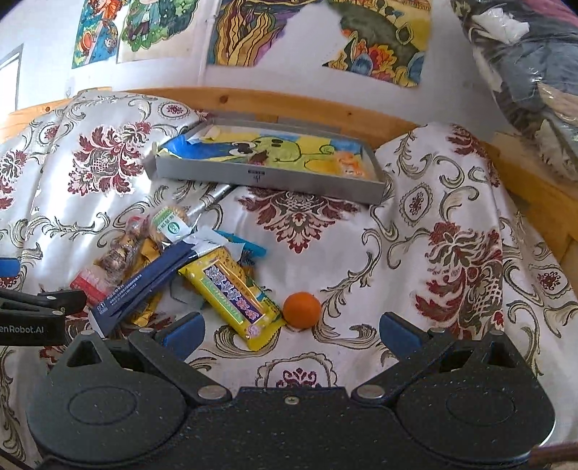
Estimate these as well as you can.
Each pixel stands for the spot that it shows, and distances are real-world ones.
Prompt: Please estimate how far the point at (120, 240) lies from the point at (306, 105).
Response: 45.3 cm

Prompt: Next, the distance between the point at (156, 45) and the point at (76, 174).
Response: 47.3 cm

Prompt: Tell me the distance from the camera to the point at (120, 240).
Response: 27.1 cm

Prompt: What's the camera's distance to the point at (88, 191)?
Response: 32.1 cm

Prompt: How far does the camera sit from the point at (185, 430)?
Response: 4.2 cm

